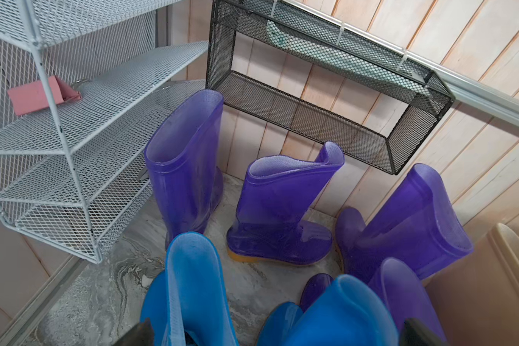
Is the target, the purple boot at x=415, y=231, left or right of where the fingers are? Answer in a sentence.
In the photo, the purple boot at x=415, y=231 is found to the right of the gripper.
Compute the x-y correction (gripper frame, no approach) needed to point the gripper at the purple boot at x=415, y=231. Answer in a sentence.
The alignment correction needed for the purple boot at x=415, y=231 in gripper coordinates is 7.8 in right and 5.2 in down.
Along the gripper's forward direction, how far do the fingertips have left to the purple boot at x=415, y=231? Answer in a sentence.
In the gripper's forward direction, the gap from the tips to the purple boot at x=415, y=231 measures 9.2 in.
